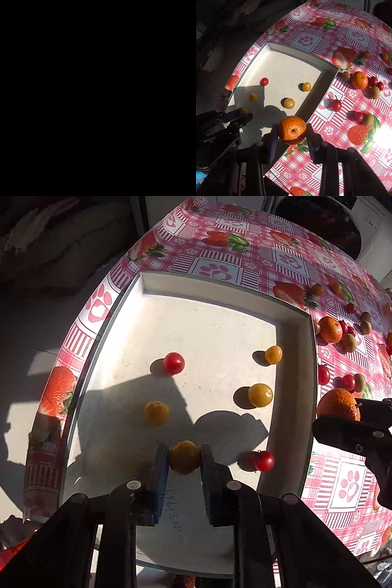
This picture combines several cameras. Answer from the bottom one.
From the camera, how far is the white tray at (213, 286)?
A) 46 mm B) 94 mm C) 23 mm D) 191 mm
D)
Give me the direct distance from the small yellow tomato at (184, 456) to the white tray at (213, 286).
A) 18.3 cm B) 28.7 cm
A)
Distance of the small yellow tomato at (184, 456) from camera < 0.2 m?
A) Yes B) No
A)
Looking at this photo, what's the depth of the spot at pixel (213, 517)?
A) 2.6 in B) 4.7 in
A)
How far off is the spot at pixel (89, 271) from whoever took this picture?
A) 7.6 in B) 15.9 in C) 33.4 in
C)
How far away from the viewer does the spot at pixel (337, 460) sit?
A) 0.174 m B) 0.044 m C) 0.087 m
A)
